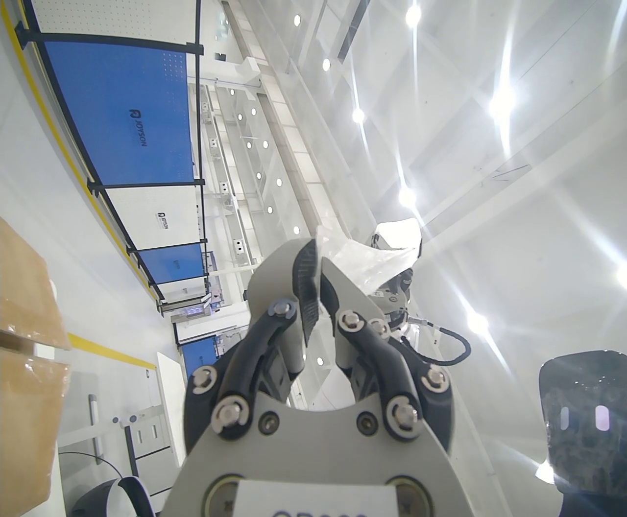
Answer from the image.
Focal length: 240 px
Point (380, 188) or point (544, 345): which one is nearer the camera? point (544, 345)
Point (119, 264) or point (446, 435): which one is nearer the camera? point (446, 435)
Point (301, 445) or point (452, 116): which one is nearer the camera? point (301, 445)
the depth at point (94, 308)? 204 centimetres
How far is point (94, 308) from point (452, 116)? 596 centimetres
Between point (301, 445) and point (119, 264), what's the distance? 383 centimetres
